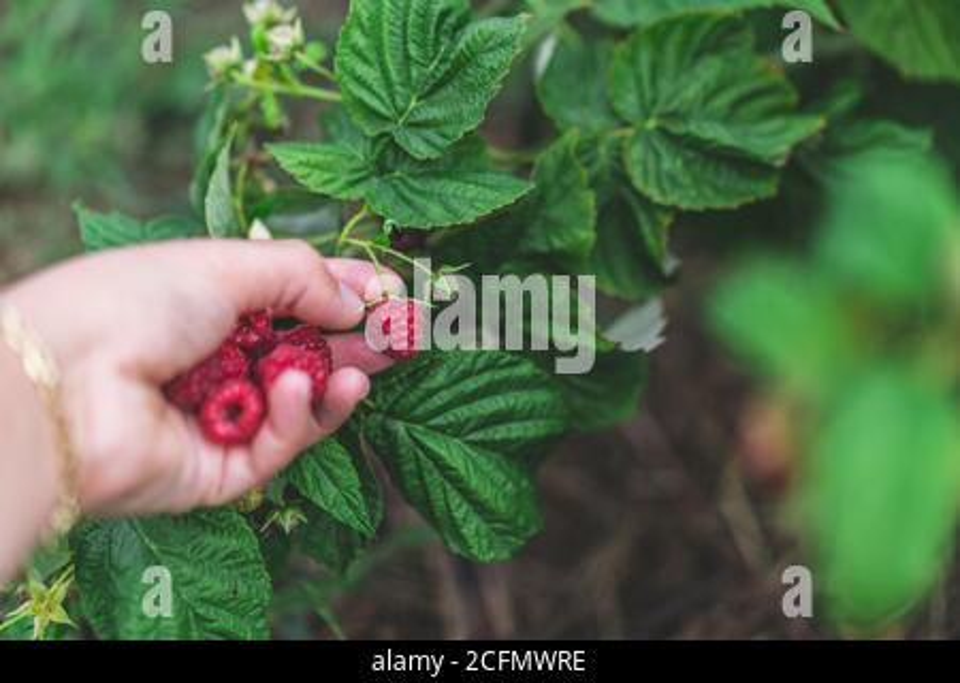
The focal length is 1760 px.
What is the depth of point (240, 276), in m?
0.417
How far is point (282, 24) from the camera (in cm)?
49.0
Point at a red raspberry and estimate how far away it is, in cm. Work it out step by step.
Location: (208, 376)
Edge pixels: (171, 402), (242, 353)
Size in the image = sqrt((242 - 171)**2 + (402 - 353)**2) = 86 px
Actual size ~ 2.0 cm
Depth = focal length * actual size / size in the image = 1760 * 2.0 / 86 = 40.9 cm
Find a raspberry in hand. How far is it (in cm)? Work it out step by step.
Location: (233, 413)
Edge pixels: (212, 442), (254, 385)
Size in the image = sqrt((254 - 212)**2 + (442 - 385)**2) = 71 px
Actual size ~ 1.7 cm
Depth = focal length * actual size / size in the image = 1760 * 1.7 / 71 = 42.1 cm
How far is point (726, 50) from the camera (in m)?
0.503
